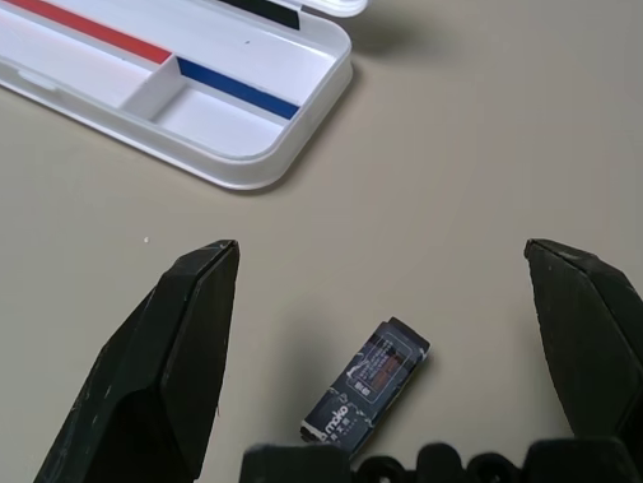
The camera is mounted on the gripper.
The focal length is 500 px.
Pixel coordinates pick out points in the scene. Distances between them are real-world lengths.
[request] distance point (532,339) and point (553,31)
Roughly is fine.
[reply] From point (532,339) to point (553,31) it is 154 millimetres.
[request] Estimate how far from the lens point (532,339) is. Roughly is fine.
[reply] The scene depth at point (532,339) is 157 millimetres.
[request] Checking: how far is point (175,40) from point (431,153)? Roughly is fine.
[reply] The estimated distance from point (431,153) to point (175,40) is 123 millimetres.
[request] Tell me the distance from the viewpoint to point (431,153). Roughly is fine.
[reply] From where the picture was taken, point (431,153) is about 193 millimetres away.
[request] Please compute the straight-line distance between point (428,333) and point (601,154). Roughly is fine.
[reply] The straight-line distance between point (428,333) and point (601,154) is 105 millimetres.
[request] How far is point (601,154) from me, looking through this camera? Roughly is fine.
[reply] From the lens, point (601,154) is about 192 millimetres away.
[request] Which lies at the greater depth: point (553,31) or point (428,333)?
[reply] Of the two, point (553,31) and point (428,333), the farther is point (553,31).
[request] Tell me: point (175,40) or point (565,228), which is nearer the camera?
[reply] Weighing point (175,40) against point (565,228) for camera distance, the nearer is point (565,228).
